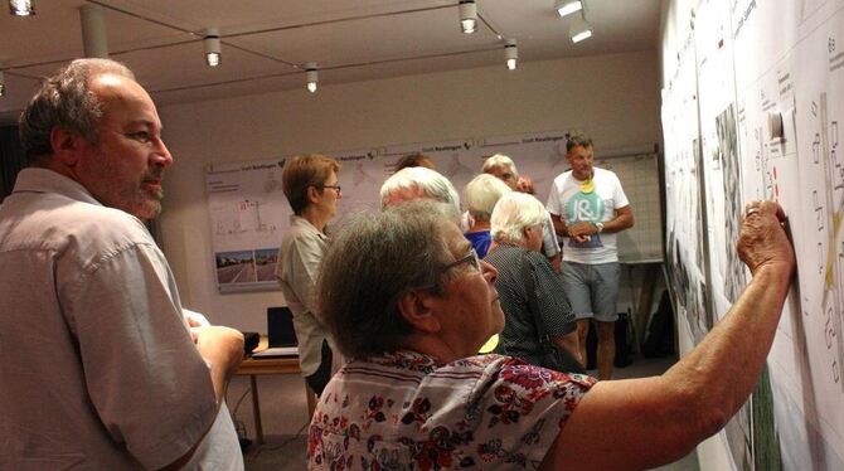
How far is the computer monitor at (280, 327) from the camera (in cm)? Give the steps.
Edges: (282, 306), (282, 347)
Actual size ~ 27.5 cm
Size in the image = 347 - 306 = 41 px
Focal length ~ 760 px
Depth = focal length * actual size / size in the image = 760 * 27.5 / 41 = 509.8 cm
